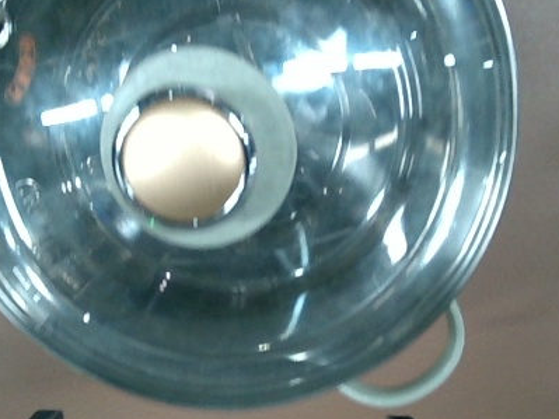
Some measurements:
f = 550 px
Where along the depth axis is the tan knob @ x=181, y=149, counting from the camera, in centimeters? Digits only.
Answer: 16
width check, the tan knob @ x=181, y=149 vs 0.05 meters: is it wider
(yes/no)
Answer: no
